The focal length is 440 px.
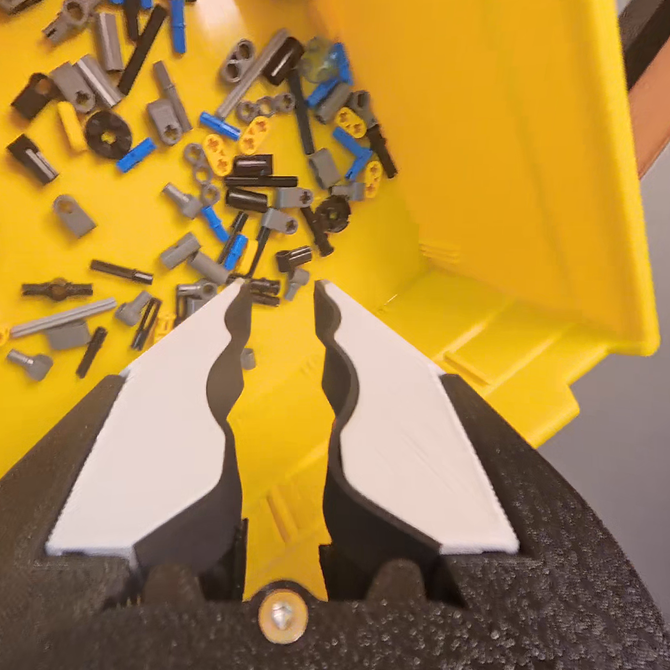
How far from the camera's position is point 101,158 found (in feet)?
0.495

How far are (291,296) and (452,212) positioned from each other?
0.252 ft

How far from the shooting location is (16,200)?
5.69 inches

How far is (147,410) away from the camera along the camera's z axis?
3.23 inches

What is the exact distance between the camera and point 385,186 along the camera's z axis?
20.6 cm

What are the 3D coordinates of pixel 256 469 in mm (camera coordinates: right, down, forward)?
(-35, 58, 189)

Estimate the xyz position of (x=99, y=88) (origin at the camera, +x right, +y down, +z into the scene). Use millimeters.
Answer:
(-78, -81, 138)

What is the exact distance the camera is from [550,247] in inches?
6.33

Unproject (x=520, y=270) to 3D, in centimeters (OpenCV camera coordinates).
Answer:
(7.1, -2.5, 18.2)

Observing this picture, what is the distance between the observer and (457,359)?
0.188 m

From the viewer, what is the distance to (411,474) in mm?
75

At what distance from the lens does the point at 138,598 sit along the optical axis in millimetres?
62

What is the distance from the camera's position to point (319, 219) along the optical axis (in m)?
0.193
